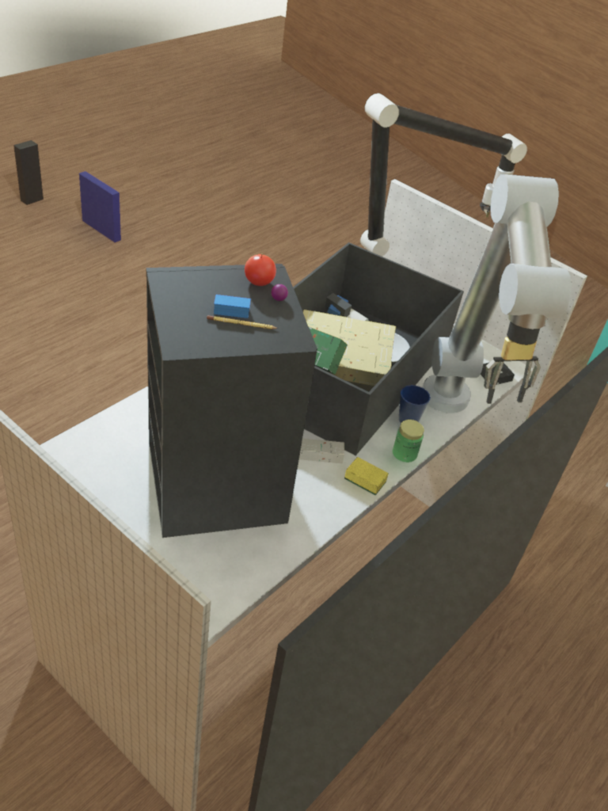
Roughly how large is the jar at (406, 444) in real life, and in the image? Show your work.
Actual size ≈ 11.3 cm
Edge pixels: (402, 461), (414, 421)
Size in the image = √((414 − 402)² + (461 − 421)²) = 42 px
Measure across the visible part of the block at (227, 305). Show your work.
Actual size ≈ 6.9 cm
Edge pixels: (215, 304), (248, 308)
Size in the image = √((248 − 215)² + (308 − 304)²) = 33 px
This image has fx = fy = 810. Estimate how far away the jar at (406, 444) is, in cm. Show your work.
Distance = focal length × actual size ÷ size in the image = 810 × 11.3 ÷ 42 = 217.9 cm
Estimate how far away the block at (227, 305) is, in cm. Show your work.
Distance = focal length × actual size ÷ size in the image = 810 × 6.9 ÷ 33 = 169.4 cm
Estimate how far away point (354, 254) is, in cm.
255.8
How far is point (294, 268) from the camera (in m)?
4.50
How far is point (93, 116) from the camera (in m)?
5.62
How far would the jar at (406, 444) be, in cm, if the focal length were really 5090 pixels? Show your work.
Distance = focal length × actual size ÷ size in the image = 5090 × 11.3 ÷ 42 = 1369.5 cm
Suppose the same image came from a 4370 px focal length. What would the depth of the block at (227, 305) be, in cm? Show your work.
Distance = focal length × actual size ÷ size in the image = 4370 × 6.9 ÷ 33 = 913.7 cm
